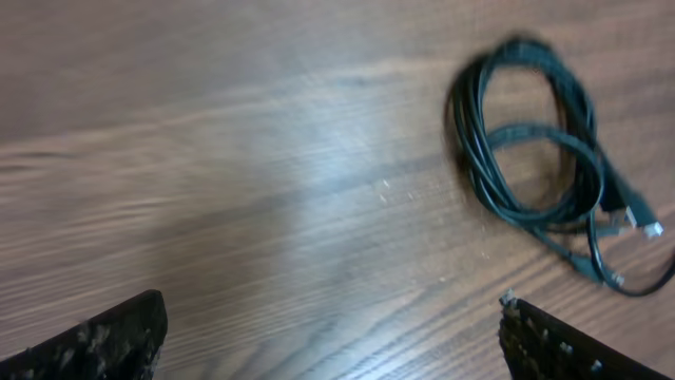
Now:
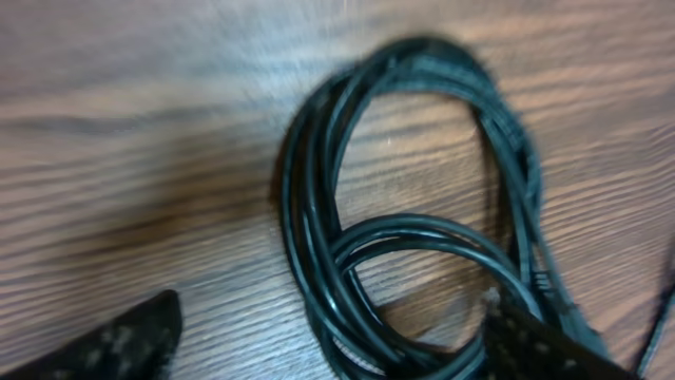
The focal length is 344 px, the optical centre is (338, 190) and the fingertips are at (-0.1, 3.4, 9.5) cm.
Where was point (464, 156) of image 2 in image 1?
[544, 103]
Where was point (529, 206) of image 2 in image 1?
[588, 128]
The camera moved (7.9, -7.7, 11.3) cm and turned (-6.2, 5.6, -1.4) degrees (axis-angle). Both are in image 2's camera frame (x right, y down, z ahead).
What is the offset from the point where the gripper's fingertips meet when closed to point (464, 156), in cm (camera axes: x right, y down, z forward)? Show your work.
Same point in image 1: (544, 103)
Lens distortion: small
Without the rotation = (544, 103) rotated by (6.2, -5.6, 1.4) degrees = (509, 72)
Parallax in y = 72 − 156 = -84 px
Pixels from centre = 72 − 190 = -118 px
Depth = (focal length × move down − pixels from centre × move ahead) ÷ parallax = (344 × (-7.7) − (-118) × 11.3) ÷ (-84) = (-2648.8 − (-1333.4)) ÷ (-84) = -1315.4 ÷ (-84) = 15.7 cm
Right of the camera = (x − centre x) × depth ÷ focal length = (464 − 338) × 15.7 ÷ 344 = 5.8 cm
Down from the camera = (y − centre y) × depth ÷ focal length = (156 − 190) × 15.7 ÷ 344 = -1.6 cm
From the fingertips = (right, down, depth) − fingertips = (5.8, -1.6, 15.7) − (-0.1, 3.4, 9.5) = (5.9, -5.0, 6.2) cm
Between the fingers? no
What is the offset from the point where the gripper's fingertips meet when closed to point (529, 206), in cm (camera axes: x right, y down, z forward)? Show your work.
Same point in image 1: (588, 128)
Lens distortion: small
Without the rotation = (588, 128) rotated by (6.2, -5.6, 1.4) degrees = (547, 99)
Parallax in y = 99 − 206 = -107 px
Pixels from centre = 99 − 190 = -91 px
Depth = (focal length × move down − pixels from centre × move ahead) ÷ parallax = (344 × (-7.7) − (-91) × 11.3) ÷ (-107) = (-2648.8 − (-1028.3)) ÷ (-107) = -1620.5 ÷ (-107) = 15.1 cm
Right of the camera = (x − centre x) × depth ÷ focal length = (529 − 338) × 15.1 ÷ 344 = 8.4 cm
Down from the camera = (y − centre y) × depth ÷ focal length = (206 − 190) × 15.1 ÷ 344 = 0.7 cm
From the fingertips = (right, down, depth) − fingertips = (8.4, 0.7, 15.1) − (-0.1, 3.4, 9.5) = (8.5, -2.7, 5.6) cm
Between the fingers? no
